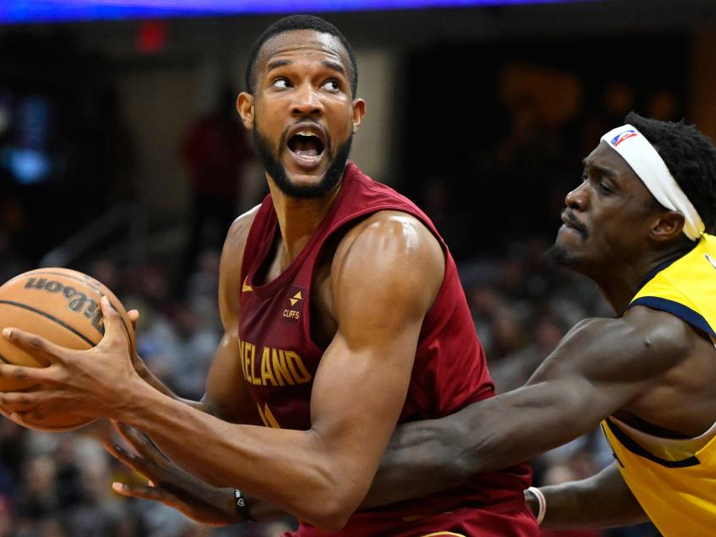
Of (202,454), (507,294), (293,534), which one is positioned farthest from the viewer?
(507,294)

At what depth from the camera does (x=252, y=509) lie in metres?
7.89

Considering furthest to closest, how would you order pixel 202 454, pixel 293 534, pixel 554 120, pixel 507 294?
pixel 554 120
pixel 507 294
pixel 293 534
pixel 202 454

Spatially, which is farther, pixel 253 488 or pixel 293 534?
pixel 293 534

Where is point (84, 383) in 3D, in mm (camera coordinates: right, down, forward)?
(-654, 274, 5924)

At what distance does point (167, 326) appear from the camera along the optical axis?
2127 cm

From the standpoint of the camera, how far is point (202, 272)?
916 inches

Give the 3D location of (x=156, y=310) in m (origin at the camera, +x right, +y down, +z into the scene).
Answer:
(-1.81, 0.38, 22.26)

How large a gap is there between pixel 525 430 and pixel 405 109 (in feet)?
63.7

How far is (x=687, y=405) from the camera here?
23.0ft

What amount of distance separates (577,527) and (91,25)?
1669cm

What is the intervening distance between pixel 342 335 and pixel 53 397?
0.85m

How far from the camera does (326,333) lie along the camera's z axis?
6.80 m

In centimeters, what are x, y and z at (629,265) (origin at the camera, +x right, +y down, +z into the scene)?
(83, -1, 758)

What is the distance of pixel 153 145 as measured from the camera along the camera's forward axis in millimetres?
30179

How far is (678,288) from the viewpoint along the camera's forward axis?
23.4 feet

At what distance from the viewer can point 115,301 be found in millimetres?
6775

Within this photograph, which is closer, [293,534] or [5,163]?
[293,534]

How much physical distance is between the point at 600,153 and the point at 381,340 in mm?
1631

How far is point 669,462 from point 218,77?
20.8 meters

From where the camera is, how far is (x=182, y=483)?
303 inches

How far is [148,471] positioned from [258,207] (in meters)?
0.93

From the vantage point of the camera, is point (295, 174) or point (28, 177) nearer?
point (295, 174)
